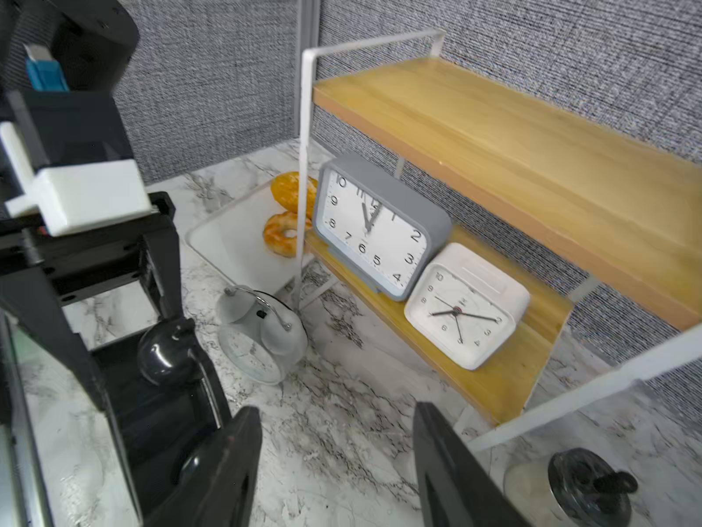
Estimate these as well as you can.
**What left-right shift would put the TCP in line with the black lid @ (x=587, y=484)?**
right 0.244 m

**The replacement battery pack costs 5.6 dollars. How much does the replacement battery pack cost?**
The replacement battery pack costs 5.6 dollars.

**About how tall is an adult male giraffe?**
An adult male giraffe is about 5 to 6 metres tall.

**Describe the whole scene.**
A wooden shelf with a white frame stands on a marble-patterned surface, with two clocks on its lower level and another clock standing nearby. Bread-like items sit by a white tray, and a black container is at the lower left. Robot parts reach in from the left and bottom, and grey textured panels stand behind everything.

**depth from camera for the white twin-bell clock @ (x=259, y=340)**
about 0.336 m

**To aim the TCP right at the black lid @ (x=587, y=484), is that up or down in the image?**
down

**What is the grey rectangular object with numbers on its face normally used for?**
It is normally used for telling the time.

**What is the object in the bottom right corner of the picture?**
It is a clear jar with a dark lid that has a knob on top.

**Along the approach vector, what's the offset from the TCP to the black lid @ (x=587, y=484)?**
about 0.105 m

